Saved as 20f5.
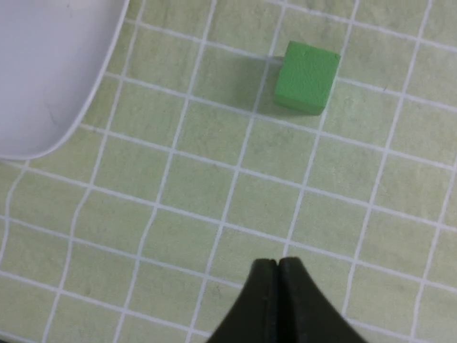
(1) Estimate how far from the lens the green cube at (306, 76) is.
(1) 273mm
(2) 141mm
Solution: 1
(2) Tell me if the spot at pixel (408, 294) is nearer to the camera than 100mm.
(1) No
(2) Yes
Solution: 1
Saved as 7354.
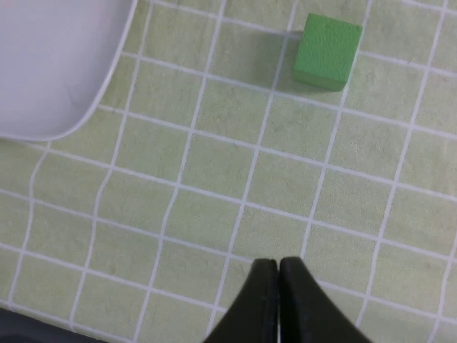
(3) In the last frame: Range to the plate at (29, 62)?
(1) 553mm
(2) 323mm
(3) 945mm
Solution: 2
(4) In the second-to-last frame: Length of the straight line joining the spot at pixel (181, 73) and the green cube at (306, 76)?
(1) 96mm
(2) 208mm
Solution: 1
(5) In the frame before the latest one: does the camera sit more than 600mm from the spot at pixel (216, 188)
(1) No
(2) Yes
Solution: 1
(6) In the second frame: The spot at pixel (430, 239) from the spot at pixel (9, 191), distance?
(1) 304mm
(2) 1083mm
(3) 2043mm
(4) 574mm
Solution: 1
